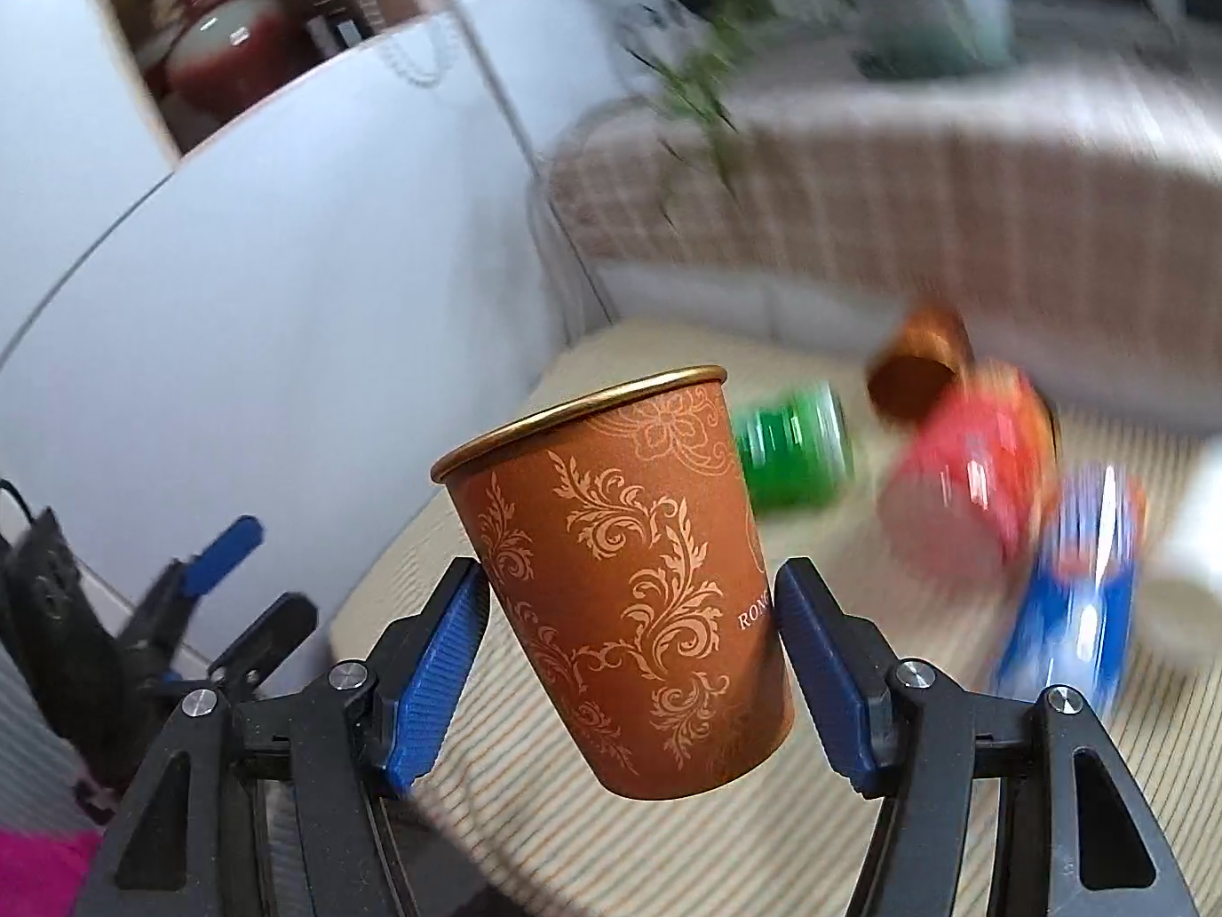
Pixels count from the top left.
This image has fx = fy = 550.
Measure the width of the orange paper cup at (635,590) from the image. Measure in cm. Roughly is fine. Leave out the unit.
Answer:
5
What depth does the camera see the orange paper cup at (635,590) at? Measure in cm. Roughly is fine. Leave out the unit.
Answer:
9
